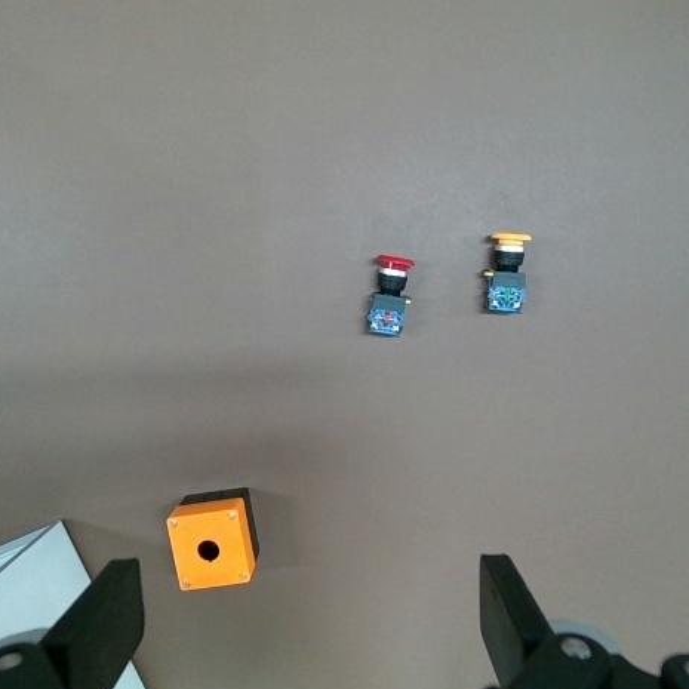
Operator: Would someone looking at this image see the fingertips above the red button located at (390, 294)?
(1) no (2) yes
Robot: 1
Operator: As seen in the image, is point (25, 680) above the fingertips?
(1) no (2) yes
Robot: 1
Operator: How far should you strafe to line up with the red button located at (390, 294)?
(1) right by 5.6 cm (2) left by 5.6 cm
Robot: 1
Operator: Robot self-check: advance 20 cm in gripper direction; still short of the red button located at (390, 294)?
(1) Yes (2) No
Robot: 1
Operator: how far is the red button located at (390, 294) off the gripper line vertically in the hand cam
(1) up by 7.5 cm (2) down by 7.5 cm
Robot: 1
